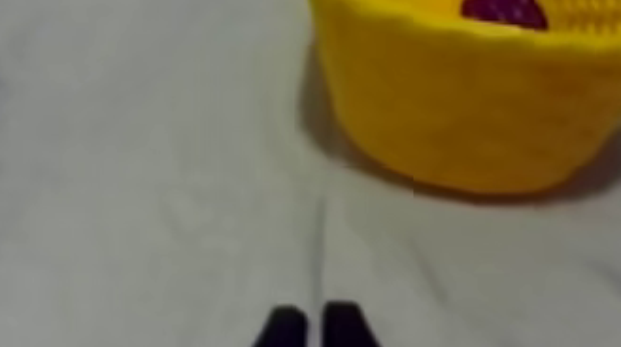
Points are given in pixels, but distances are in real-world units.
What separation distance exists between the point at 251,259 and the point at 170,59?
0.487ft

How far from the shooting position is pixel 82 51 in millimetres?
416

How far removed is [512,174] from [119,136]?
19.6 centimetres

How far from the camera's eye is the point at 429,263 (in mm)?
326

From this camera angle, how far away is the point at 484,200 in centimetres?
35.3

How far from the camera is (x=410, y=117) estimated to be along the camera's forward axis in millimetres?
317

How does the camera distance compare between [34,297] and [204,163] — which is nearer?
[34,297]

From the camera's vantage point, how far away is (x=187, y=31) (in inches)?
17.06

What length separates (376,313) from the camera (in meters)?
0.307

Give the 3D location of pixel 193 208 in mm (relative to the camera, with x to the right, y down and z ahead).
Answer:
(-55, 16, 341)

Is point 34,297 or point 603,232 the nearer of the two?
point 34,297

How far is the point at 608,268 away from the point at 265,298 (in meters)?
0.163

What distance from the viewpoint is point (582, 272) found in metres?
0.326

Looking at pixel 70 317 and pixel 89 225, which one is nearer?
pixel 70 317

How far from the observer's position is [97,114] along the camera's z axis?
1.249 ft

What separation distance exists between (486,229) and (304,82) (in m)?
0.133

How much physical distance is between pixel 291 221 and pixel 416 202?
0.200 ft

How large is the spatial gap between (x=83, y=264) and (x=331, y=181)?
0.124 meters

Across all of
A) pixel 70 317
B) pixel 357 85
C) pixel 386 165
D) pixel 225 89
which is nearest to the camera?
pixel 70 317

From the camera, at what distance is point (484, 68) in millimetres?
281

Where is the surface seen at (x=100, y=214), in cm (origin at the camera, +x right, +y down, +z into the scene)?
(-9.8, 1.9, 33.5)

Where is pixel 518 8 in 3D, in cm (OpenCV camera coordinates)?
(11.4, -9.1, 38.6)

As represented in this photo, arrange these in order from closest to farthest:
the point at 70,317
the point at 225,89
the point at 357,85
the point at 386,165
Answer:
the point at 70,317 → the point at 357,85 → the point at 386,165 → the point at 225,89
